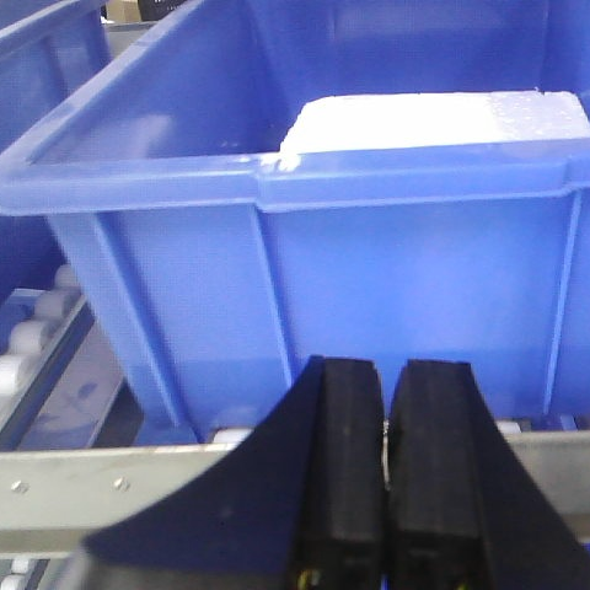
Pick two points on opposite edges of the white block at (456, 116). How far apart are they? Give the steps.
Physical size ≈ 24.9 cm
Edge pixels: (291, 127), (583, 109)
Apparent size = √((583 − 291)² + (127 − 109)²) = 293 px
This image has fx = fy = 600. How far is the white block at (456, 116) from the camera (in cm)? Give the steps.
Distance = focal length × physical size / apparent size = 600 × 24.9 / 293 = 51.0 cm
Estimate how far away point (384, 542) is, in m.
0.080
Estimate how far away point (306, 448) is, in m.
0.086
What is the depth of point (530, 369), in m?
0.317
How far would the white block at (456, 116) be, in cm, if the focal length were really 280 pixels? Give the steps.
Distance = focal length × physical size / apparent size = 280 × 24.9 / 293 = 23.8 cm
